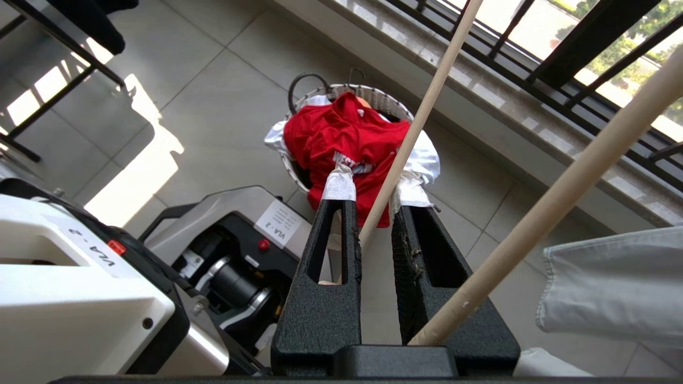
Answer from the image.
Work out how far the point at (134, 49) is from the camera's viewpoint.
Answer:
Approx. 1.34 m
How far away from the viewer does the point at (292, 31) sit?
Answer:
Approx. 1.34 m
How much distance separates the camera from the point at (649, 184)?
Answer:
Approx. 0.92 m
From the camera's point of view, is the point at (188, 123) more than 0.7 m away? Yes or no?
Answer:
Yes
Work out how far the point at (351, 19) is from the camera's viewpoint.
Answer:
Approx. 1.09 m
What's the spatial distance between the point at (351, 19) and the point at (134, 49)?
Answer:
Approx. 0.87 m
Distance of the point at (147, 70) from the lens?
Answer:
Approx. 1.32 m
Where along the depth axis is the point at (22, 36), counting from the camera?
Answer:
Approx. 1.36 m
